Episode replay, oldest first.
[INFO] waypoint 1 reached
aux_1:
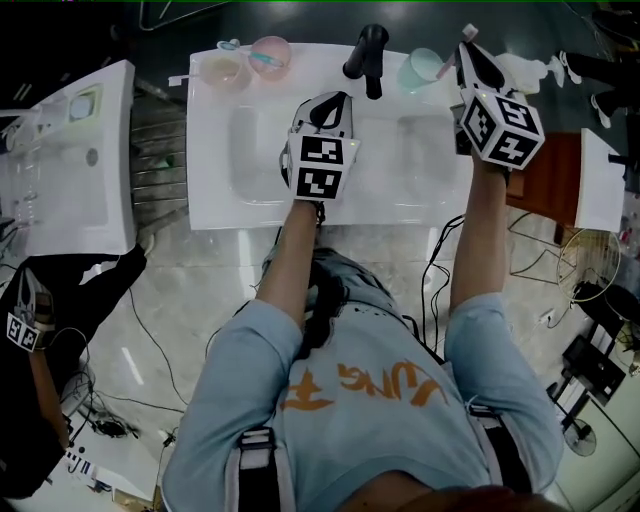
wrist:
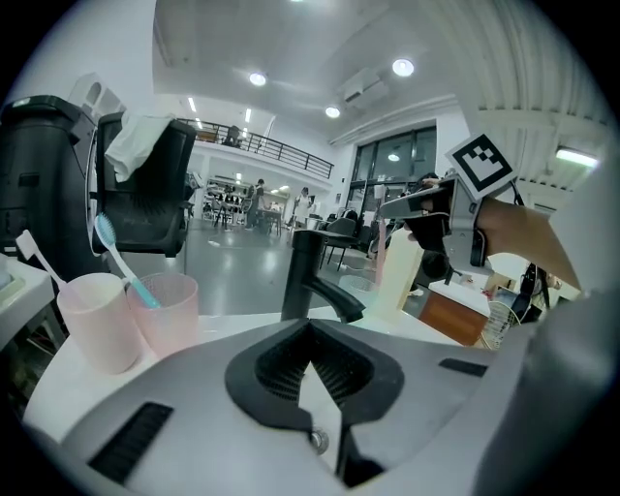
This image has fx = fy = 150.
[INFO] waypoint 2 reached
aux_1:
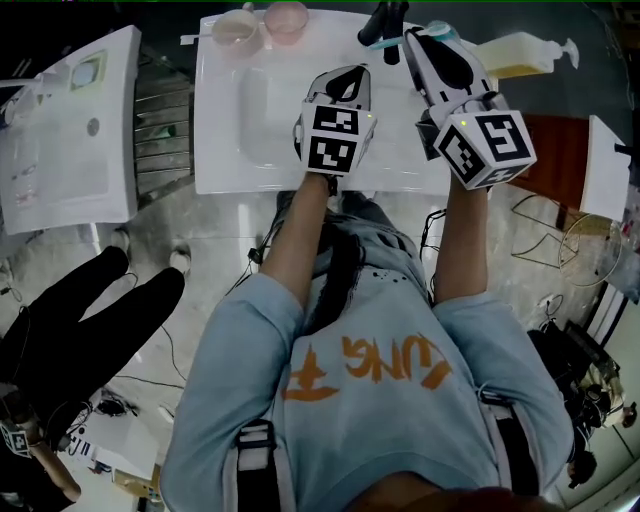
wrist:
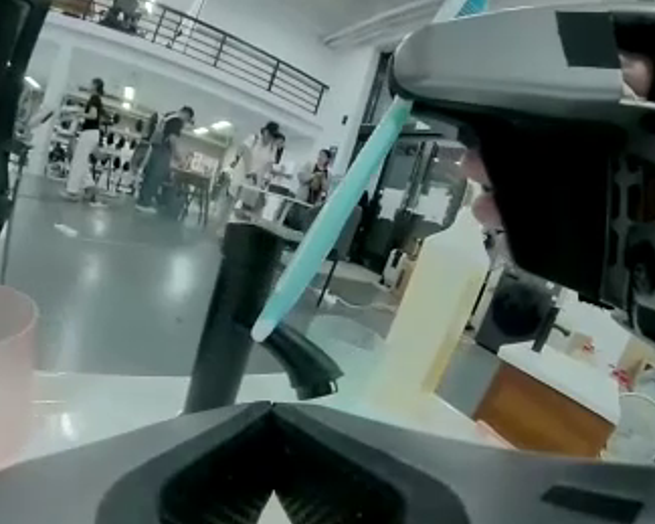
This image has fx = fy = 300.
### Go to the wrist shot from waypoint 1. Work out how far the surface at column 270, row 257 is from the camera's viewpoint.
2.37 m

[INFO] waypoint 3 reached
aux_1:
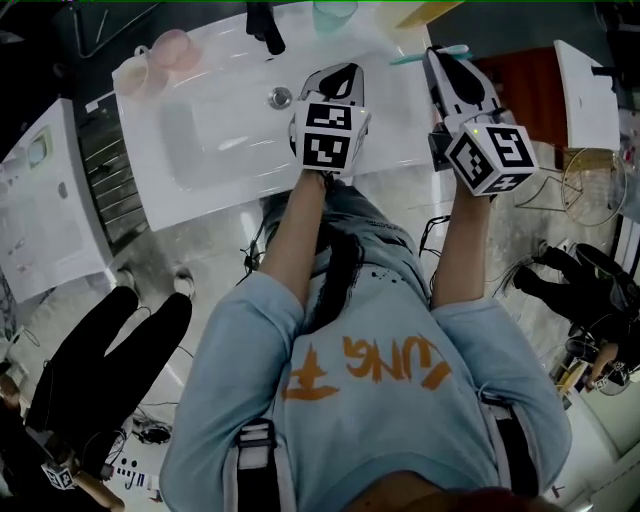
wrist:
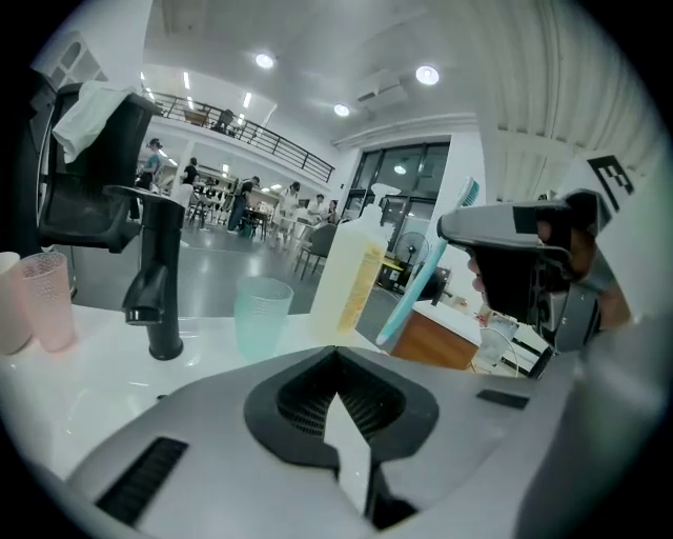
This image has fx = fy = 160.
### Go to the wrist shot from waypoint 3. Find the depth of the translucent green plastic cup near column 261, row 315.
0.18 m

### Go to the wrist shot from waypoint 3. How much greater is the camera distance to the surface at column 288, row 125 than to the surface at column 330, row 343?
4.12 m

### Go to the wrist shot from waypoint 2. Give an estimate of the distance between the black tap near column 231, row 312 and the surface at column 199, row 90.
6.10 m

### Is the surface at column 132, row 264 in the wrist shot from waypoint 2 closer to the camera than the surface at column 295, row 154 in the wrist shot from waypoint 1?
Yes

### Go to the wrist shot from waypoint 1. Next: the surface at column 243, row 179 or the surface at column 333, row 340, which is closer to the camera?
The surface at column 333, row 340

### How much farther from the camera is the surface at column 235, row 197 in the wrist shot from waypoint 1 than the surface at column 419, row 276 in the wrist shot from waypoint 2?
4.50 m

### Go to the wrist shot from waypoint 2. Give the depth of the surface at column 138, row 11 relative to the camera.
3.75 m

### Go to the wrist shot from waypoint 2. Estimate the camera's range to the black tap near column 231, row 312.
0.20 m

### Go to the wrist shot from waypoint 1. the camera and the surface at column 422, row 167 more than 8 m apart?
No

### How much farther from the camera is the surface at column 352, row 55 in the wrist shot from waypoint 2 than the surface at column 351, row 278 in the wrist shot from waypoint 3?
5.71 m

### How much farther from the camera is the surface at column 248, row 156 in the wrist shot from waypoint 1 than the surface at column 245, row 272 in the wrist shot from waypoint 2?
4.44 m

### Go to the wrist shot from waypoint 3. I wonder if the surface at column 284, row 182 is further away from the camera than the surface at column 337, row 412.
Yes

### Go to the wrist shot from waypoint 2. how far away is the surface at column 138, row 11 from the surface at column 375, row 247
6.06 m

